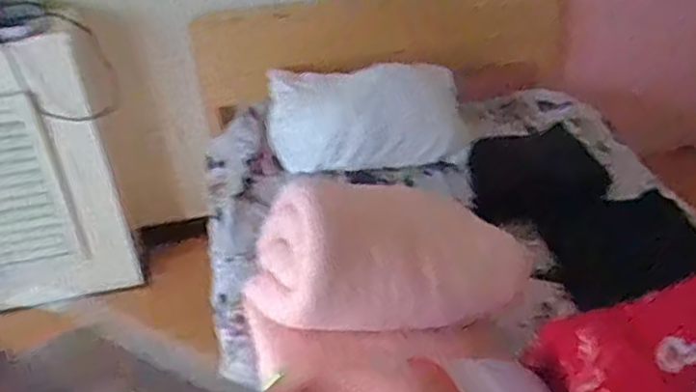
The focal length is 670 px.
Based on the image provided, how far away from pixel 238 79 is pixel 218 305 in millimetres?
770

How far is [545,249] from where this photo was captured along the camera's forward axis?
1702mm

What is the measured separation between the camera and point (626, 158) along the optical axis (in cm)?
186.8

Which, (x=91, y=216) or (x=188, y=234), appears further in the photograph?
(x=188, y=234)

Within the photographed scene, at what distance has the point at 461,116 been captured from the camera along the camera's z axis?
2059 millimetres

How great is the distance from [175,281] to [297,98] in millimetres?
800

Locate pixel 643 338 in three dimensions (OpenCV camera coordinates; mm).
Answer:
(480, 231, 1083)

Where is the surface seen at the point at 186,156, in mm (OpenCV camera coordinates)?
(-518, -125, 2138)

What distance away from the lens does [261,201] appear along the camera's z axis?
71.49 inches

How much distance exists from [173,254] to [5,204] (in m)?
0.53

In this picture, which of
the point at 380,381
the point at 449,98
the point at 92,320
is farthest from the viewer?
the point at 92,320

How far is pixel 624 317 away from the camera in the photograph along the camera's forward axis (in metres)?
1.09

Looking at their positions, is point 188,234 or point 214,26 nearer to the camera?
point 214,26

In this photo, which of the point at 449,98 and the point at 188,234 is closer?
the point at 449,98

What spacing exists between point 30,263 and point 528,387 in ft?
5.16

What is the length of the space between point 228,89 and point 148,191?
452mm

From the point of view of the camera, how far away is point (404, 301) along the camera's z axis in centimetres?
108.7

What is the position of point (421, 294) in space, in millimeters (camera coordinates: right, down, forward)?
(121, 162, 1089)

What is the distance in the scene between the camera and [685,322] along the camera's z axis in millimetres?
1021

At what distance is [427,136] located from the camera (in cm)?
188.0

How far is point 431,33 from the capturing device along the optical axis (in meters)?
2.30

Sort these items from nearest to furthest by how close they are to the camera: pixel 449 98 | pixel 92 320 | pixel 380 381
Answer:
pixel 380 381, pixel 449 98, pixel 92 320

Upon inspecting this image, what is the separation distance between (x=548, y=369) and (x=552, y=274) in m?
0.42
